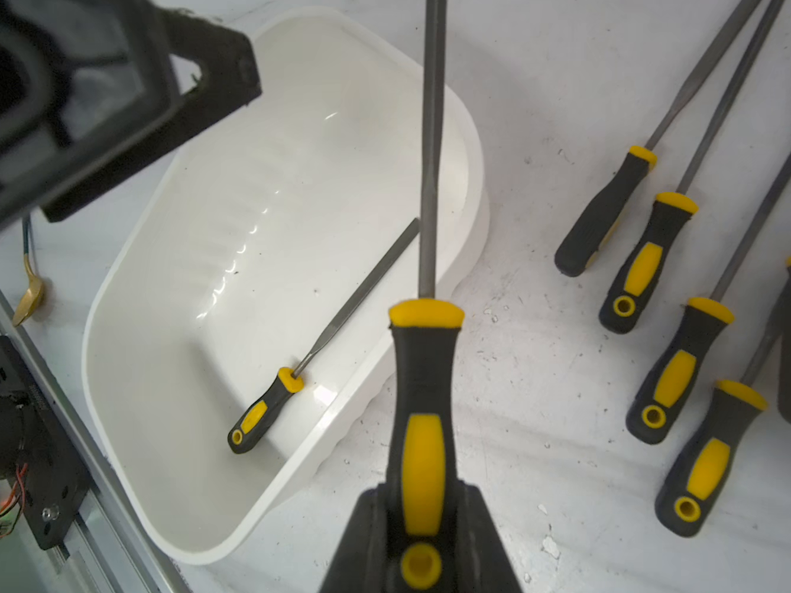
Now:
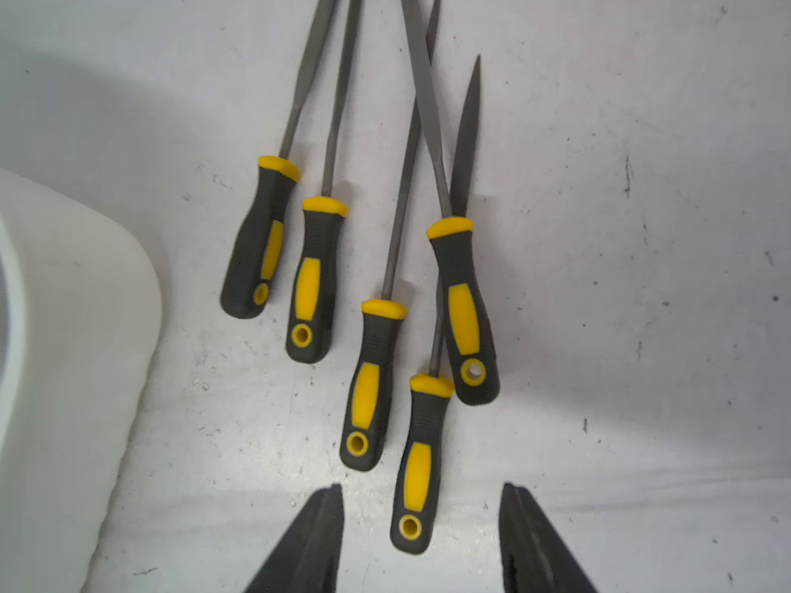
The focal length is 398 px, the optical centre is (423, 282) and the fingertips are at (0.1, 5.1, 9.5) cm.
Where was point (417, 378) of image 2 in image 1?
[727, 381]
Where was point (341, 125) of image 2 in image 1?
[715, 138]
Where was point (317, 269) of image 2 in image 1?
[658, 255]
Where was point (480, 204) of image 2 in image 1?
out of view
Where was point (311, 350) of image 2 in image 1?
[629, 322]
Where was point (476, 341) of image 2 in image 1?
out of view
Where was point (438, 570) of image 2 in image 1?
[682, 563]
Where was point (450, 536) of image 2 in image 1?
[708, 537]
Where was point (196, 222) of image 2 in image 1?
[530, 183]
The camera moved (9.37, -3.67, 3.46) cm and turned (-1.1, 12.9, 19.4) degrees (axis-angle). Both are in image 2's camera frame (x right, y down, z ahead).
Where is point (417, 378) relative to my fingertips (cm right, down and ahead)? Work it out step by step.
Match in image 1: (727, 381)
Lens distortion: small
With the camera's turn undone = (727, 381) rotated by (1.1, -12.9, -19.4) degrees = (616, 282)
Shift in x = 616 - 417 = 199 px
Pixels from centre = 616 - 423 = 193 px
Depth = (focal length * move right - pixels from centre * move ahead) / shift = (398 * 9.37 - 193 * 3.46) / 199 = (3729.26 - 667.78) / 199 = 3061.48 / 199 = 15.4 cm
Right of the camera ~ -0.2 cm
Down from the camera ~ 3.4 cm
Offset = (right, down, depth) - fingertips = (-0.2, 3.4, 15.4) - (0.1, 5.1, 9.5) = (-0.3, -1.7, 5.9) cm
Between the fingers? no
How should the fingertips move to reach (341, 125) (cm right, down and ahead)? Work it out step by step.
Match in image 1: (715, 138)
Lens distortion: small
With the camera's turn undone = (715, 138) rotated by (1.1, -12.9, -19.4) degrees = (542, 80)
Shift in x = 542 - 341 = 201 px
Pixels from centre = 542 - 423 = 119 px
Depth = (focal length * move right - pixels from centre * move ahead) / shift = (398 * 9.37 - 119 * 3.46) / 201 = (3729.26 - 411.74) / 201 = 3317.52 / 201 = 16.5 cm
Right of the camera ~ -3.4 cm
Down from the camera ~ -6.1 cm
Offset = (right, down, depth) - fingertips = (-3.4, -6.1, 16.5) - (0.1, 5.1, 9.5) = (-3.5, -11.2, 7.0) cm
Between the fingers? no
